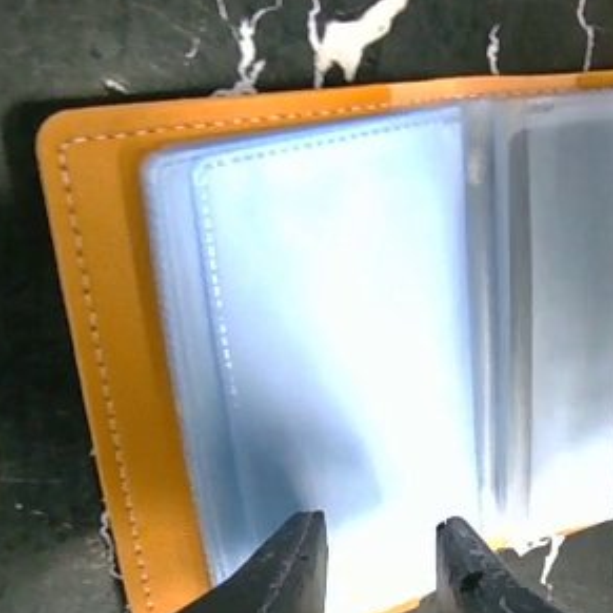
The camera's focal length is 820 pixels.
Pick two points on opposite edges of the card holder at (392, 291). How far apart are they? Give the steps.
Physical span ≈ 9.3 cm
Edge pixels: (450, 104), (518, 539)
Apparent span = √((518 − 450)² + (539 − 104)²) = 440 px
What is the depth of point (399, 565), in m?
0.175
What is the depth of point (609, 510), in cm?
19.3
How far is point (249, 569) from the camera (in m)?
0.113
